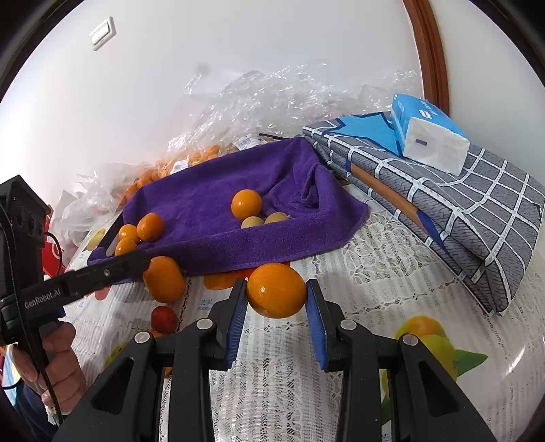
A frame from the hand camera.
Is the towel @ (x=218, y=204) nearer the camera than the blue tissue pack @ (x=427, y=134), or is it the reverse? the blue tissue pack
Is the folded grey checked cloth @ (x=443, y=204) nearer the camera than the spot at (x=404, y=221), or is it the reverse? the folded grey checked cloth @ (x=443, y=204)
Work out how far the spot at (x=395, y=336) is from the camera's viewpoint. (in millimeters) around 106 millimeters
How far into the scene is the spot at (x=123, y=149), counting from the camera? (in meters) around 0.452 meters
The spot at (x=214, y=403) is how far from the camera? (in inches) around 3.9 inches
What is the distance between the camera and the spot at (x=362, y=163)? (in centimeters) around 19.1 centimeters
